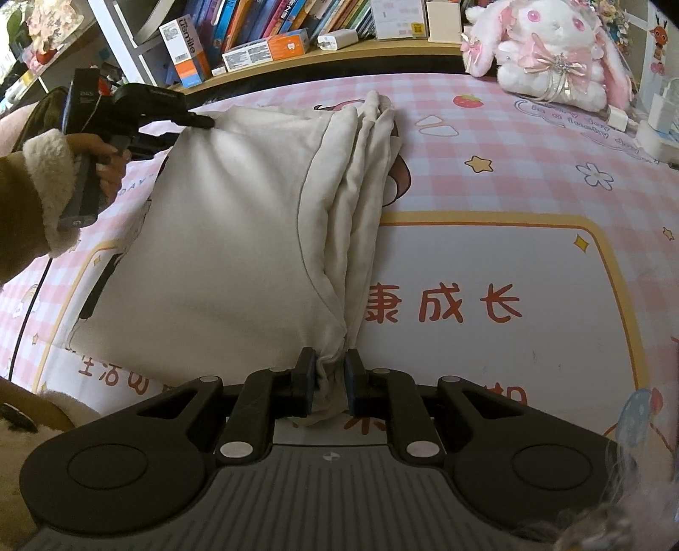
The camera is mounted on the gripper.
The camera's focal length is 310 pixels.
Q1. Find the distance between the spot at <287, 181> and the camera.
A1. 21.4 cm

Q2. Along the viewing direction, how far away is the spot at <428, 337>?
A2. 16.7 cm

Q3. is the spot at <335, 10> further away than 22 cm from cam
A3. yep

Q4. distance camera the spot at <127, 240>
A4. 28.7 cm

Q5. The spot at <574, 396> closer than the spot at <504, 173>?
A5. yep

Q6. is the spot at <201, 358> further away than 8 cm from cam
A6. yep

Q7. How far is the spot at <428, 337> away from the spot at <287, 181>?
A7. 13.9 cm

